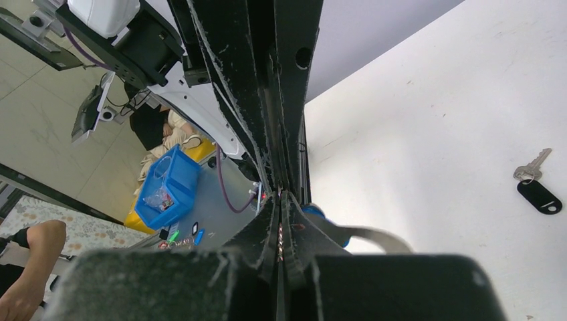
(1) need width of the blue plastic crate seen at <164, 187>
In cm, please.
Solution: 24 centimetres
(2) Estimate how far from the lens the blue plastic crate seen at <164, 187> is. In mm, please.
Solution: 835 millimetres
